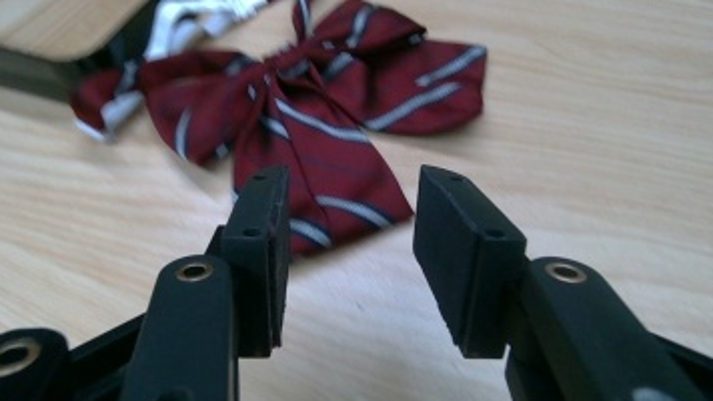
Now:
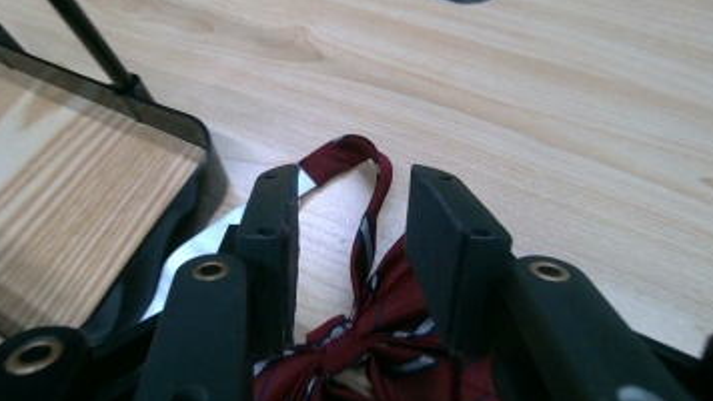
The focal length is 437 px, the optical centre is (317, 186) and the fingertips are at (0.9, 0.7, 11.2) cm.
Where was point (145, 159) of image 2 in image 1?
out of view
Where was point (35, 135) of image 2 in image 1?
out of view
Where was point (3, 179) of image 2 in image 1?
[20, 17]
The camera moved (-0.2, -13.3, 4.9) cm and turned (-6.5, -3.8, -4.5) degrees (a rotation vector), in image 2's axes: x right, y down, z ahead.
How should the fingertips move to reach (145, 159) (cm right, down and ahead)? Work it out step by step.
Same point in image 1: out of view, so can't triangulate
Depth: about 19.2 cm
Right of the camera = (x - centre x) * depth / focal length = (145 - 317) * 19.2 / 437 = -7.6 cm
Down from the camera = (y - centre y) * depth / focal length = (159 - 186) * 19.2 / 437 = -1.2 cm
From the fingertips = (right, down, depth) - fingertips = (-7.6, -1.2, 19.2) - (0.9, 0.7, 11.2) = (-8.5, -1.9, 8.0) cm
Would the fingertips close on that exact spot? no
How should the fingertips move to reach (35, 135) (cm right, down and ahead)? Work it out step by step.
Same point in image 1: out of view, so can't triangulate
Depth: about 20.4 cm
Right of the camera = (x - centre x) * depth / focal length = (35 - 317) * 20.4 / 437 = -13.2 cm
Down from the camera = (y - centre y) * depth / focal length = (135 - 186) * 20.4 / 437 = -2.4 cm
From the fingertips = (right, down, depth) - fingertips = (-13.2, -2.4, 20.4) - (0.9, 0.7, 11.2) = (-14.1, -3.1, 9.2) cm
Would the fingertips close on that exact spot? no
